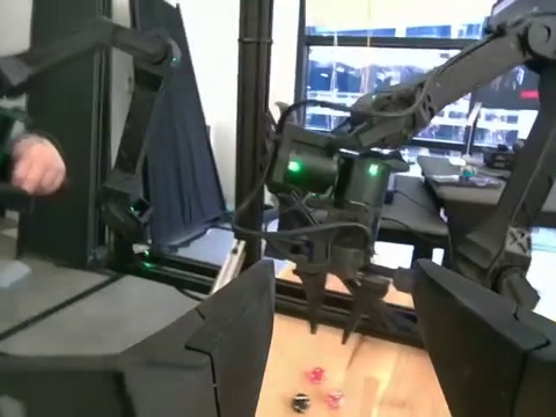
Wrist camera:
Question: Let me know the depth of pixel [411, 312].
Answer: roughly 0.56 meters

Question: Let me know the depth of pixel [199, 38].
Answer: roughly 2.91 meters

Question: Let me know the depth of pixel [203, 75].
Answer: roughly 3.02 meters

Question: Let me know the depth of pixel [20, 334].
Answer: roughly 1.84 meters

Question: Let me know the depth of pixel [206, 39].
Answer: roughly 2.95 meters

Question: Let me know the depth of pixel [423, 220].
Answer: roughly 0.86 meters

